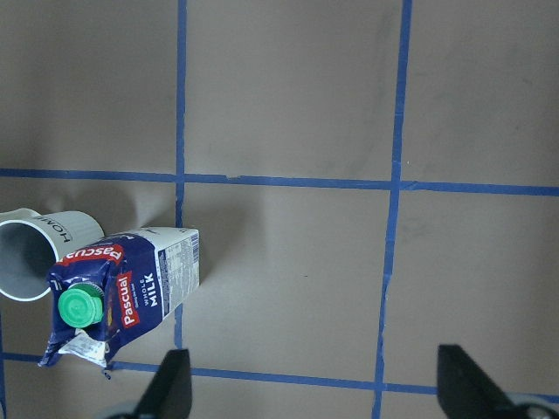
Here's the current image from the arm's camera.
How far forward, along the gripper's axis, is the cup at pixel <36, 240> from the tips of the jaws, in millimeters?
308 millimeters
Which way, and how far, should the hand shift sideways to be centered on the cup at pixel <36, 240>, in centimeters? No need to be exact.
left by 30 centimeters
